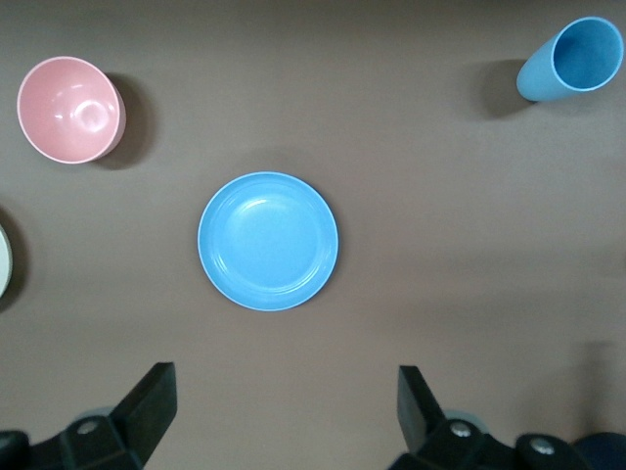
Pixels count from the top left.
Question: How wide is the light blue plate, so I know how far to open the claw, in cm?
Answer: 20.0 centimetres.

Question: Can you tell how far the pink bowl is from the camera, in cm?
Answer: 52.8 centimetres.

